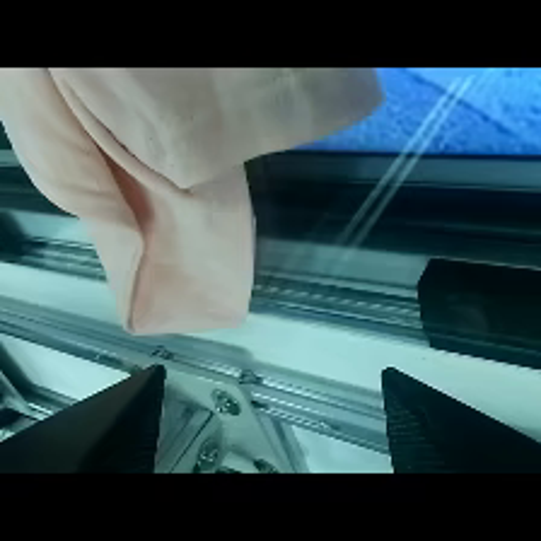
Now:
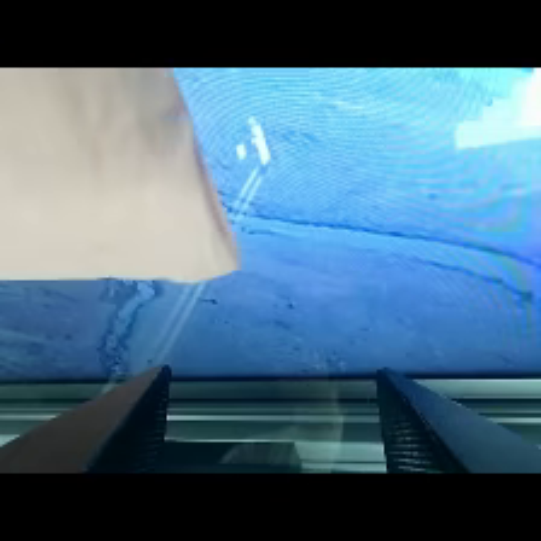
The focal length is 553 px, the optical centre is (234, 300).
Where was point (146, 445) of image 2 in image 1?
on the gripper
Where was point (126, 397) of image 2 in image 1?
on the gripper
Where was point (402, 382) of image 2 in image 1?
on the gripper
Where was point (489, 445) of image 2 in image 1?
on the gripper
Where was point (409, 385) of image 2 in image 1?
on the gripper
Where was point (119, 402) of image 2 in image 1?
on the gripper
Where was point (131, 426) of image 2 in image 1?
on the gripper
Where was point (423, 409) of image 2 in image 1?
on the gripper
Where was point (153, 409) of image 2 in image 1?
on the gripper
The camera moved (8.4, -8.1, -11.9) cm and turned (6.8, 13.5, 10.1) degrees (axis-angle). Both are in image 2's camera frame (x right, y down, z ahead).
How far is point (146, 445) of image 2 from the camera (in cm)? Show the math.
In image 1: it moves with the camera, so can't triangulate
Depth by eye ~ 14.8 cm
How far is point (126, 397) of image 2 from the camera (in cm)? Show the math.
In image 1: it moves with the camera, so can't triangulate
Depth by eye ~ 13.7 cm
